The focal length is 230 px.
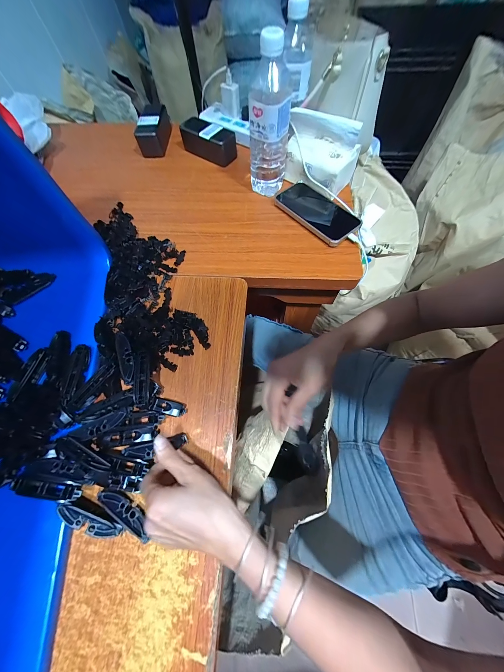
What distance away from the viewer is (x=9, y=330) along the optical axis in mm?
356

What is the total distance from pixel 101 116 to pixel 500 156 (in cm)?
127.8

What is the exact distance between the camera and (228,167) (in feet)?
1.747

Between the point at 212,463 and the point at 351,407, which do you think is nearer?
the point at 212,463

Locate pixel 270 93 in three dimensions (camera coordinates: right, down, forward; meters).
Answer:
(0.028, -0.370, 0.350)

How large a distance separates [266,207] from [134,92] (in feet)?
4.228

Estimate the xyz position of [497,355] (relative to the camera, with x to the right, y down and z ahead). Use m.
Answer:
(0.227, 0.018, 0.213)

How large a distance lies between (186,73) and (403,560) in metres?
1.713

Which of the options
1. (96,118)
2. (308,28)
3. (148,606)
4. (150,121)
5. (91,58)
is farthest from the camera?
(91,58)

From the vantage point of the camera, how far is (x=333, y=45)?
1.267 ft

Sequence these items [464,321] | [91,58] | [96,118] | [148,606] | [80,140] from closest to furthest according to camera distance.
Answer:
[148,606], [464,321], [80,140], [96,118], [91,58]

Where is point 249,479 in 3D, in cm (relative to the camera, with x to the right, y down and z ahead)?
(-0.4, 22.3, 35.8)

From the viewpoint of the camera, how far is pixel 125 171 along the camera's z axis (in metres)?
0.550

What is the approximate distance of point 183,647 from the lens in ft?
0.754

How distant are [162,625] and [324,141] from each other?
0.718 metres

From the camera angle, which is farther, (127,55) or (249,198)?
(127,55)

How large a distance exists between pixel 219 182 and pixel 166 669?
2.389 ft

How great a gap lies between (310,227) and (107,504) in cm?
51.1

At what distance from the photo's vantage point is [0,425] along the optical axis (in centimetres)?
28.4

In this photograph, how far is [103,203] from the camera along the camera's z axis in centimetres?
48.8

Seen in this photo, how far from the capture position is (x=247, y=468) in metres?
0.362

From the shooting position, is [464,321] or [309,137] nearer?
[464,321]

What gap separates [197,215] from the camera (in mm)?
475
